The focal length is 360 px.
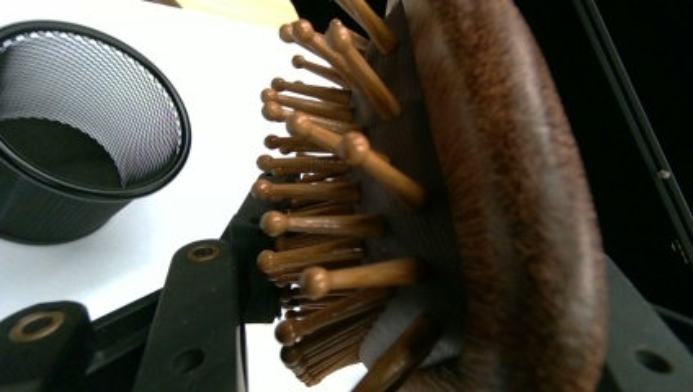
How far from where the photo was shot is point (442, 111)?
58 mm

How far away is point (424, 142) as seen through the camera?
0.227 ft

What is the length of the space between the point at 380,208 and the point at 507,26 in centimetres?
4.4

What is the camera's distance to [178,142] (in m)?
0.198

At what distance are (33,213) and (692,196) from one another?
1.223 meters

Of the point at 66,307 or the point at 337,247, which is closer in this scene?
the point at 66,307

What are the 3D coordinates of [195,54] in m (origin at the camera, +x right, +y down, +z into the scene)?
(-0.150, -0.140, 0.349)

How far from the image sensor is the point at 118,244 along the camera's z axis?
24.3cm

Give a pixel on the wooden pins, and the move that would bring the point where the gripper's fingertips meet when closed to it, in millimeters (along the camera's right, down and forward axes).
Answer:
(327, 221), offset (-14, 4, -32)

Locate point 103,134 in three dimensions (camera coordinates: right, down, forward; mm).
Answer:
(-165, -42, 239)

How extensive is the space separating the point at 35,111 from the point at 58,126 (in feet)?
0.049

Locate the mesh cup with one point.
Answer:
(82,129)

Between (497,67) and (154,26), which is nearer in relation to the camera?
(497,67)

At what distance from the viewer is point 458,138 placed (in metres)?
0.055

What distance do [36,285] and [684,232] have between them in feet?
4.103

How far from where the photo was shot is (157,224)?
0.268m

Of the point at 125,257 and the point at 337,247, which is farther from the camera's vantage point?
the point at 125,257

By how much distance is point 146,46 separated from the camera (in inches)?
12.18

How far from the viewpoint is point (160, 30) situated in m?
0.327
